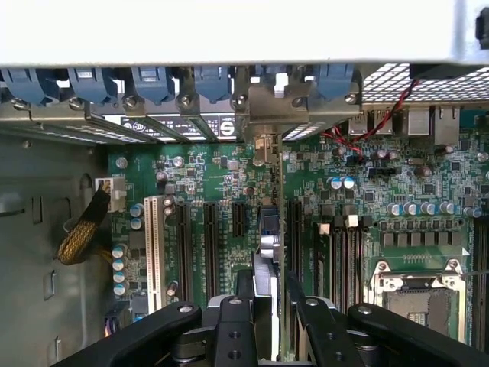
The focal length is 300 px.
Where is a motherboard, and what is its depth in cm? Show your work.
Location: (379, 222)
Edge pixels: (112, 227), (476, 227)
Apparent size = 476 − 112 = 364 px
True size ≈ 27.6 cm
Distance from the camera = focal length × true size / apparent size = 300 × 27.6 / 364 = 22.7 cm
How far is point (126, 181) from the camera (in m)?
0.221
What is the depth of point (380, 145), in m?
0.222
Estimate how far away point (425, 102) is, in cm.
18.7
